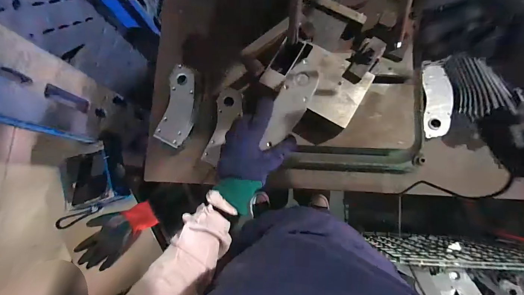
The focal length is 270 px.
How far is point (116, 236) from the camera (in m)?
0.700
